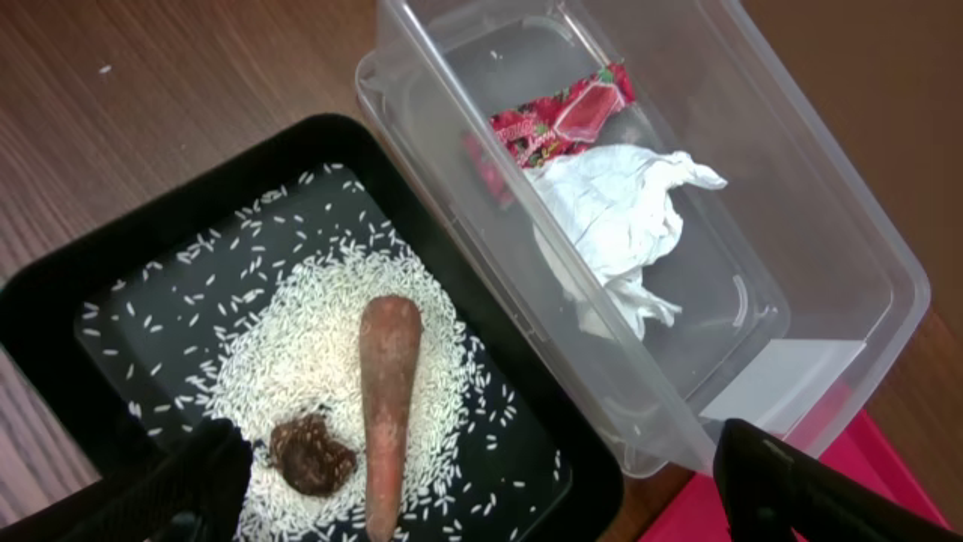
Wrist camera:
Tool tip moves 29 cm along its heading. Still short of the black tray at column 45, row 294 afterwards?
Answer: No
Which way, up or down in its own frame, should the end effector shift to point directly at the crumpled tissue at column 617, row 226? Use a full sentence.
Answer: In the gripper's frame, the vertical direction toward the crumpled tissue at column 617, row 226 is down.
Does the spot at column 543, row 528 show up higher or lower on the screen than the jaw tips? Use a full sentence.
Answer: The spot at column 543, row 528 is lower in the photo.
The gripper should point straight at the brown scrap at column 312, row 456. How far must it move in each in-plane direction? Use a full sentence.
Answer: The end effector points straight at the brown scrap at column 312, row 456 after shifting 8.7 cm to the left and 12.5 cm down.
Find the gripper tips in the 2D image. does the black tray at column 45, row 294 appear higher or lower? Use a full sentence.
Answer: The black tray at column 45, row 294 is higher in the 2D image.
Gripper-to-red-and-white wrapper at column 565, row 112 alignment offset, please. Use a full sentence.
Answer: Pointing the fingers straight at the red-and-white wrapper at column 565, row 112 calls for a shift of 5.6 cm to the right and 2.4 cm up.
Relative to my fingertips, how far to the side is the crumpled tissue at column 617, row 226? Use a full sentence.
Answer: Seen from the wrist camera, the crumpled tissue at column 617, row 226 is offset from the fingertips by 8.7 cm to the right.
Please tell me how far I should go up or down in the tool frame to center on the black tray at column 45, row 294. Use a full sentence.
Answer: The gripper's vertical error to the black tray at column 45, row 294, expressed in its own frame, is 3.6 cm down.
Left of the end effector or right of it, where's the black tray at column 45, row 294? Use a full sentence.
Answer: The black tray at column 45, row 294 lies to the gripper's left.
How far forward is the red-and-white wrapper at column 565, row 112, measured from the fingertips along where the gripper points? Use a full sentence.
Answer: The along-axis distance from the fingertips to the red-and-white wrapper at column 565, row 112 works out to 27.5 cm.
